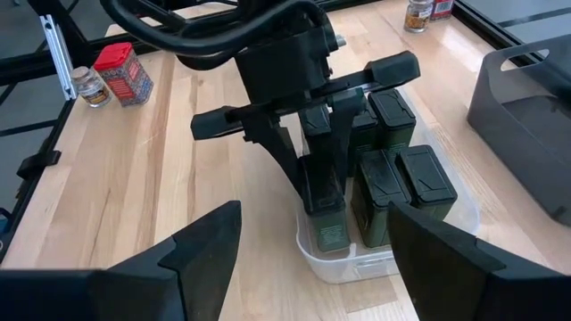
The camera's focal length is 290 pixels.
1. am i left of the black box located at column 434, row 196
yes
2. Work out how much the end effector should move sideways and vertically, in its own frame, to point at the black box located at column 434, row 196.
10.3 cm to the right and 4.7 cm down
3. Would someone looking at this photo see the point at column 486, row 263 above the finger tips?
no
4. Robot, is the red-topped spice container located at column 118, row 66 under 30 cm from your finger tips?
no
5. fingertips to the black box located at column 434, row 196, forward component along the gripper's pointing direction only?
10.1 cm
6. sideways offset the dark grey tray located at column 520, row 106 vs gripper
29.6 cm to the right
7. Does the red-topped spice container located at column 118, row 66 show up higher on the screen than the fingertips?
yes
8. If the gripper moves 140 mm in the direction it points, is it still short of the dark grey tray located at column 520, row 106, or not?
yes
